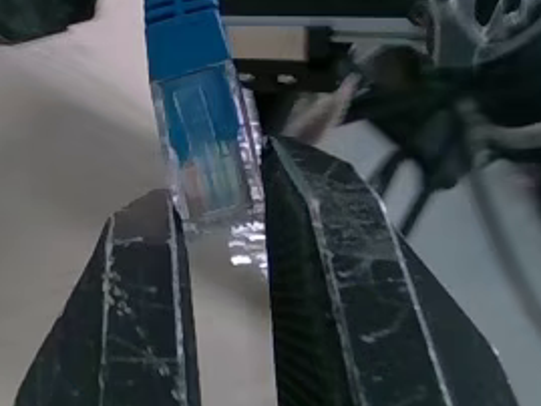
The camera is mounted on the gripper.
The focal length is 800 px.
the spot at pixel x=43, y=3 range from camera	7 in.
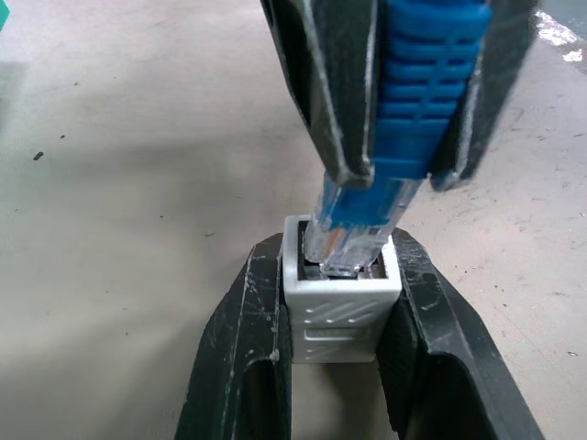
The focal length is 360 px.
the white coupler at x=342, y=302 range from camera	3 in.
